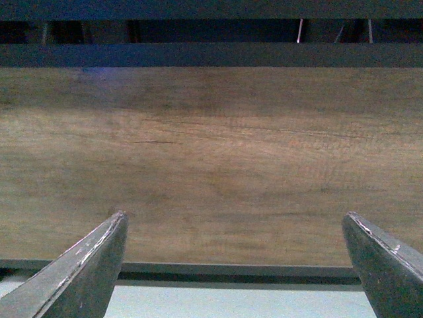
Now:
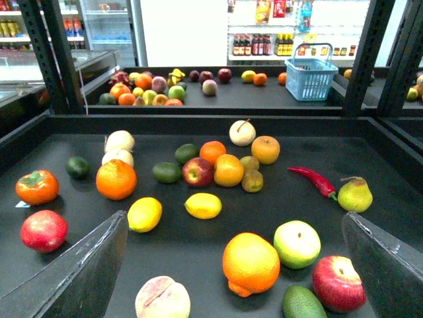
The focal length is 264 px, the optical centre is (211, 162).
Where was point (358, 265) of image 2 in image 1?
on the gripper
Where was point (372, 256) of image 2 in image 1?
on the gripper
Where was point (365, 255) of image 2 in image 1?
on the gripper
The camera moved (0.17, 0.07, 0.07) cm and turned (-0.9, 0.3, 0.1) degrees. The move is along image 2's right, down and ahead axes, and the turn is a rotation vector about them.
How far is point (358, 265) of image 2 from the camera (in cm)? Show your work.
Match in image 1: it moves with the camera, so can't triangulate
Depth by eye: about 9.0 cm
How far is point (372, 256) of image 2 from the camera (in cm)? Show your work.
Match in image 1: it moves with the camera, so can't triangulate
Depth by eye: about 8.3 cm
